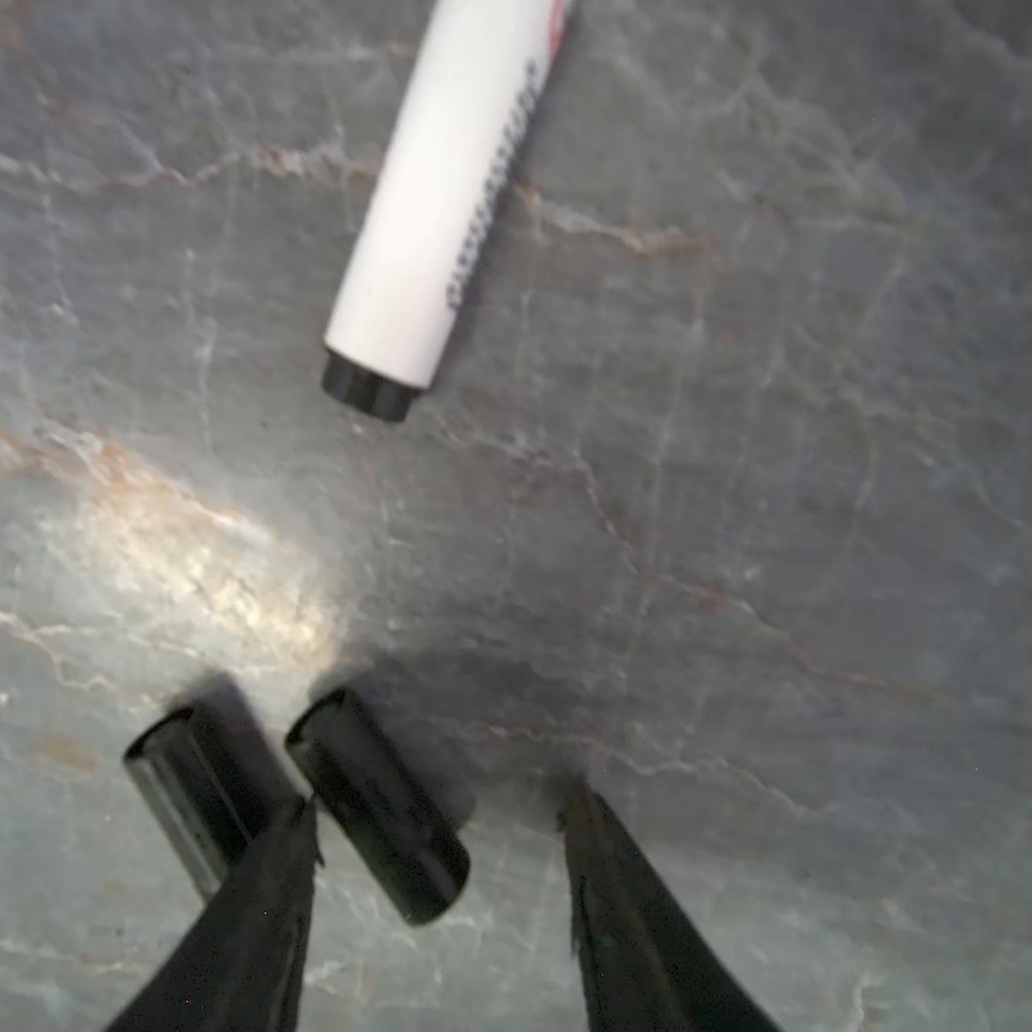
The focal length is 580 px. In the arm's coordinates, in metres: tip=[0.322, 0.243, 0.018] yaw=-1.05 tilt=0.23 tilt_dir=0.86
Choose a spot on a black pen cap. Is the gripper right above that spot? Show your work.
Black pen cap: pixel (377, 805)
Where the gripper would land: (434, 827)
Offset right in the picture: about -0.009 m
Offset up in the picture: about 0.006 m
Picture right, in the arm's axes = (cos(yaw), sin(yaw)) = (cos(-1.05), sin(-1.05)) = (0.498, -0.867)
Picture up, in the arm's axes = (-sin(yaw), cos(yaw)) = (0.867, 0.498)
Move = offset right * picture right + offset up * picture up = -0.009 * (0.498, -0.867) + 0.006 * (0.867, 0.498) = (0.001, 0.011) m
Goal = tip + move = (0.322, 0.243) + (0.001, 0.011) = (0.323, 0.254) m
Length of the move = sqrt(0.001^2 + 0.011^2) = 0.011 m
Lined up (within 0.02 m)? 0.011 < 0.02, so yes
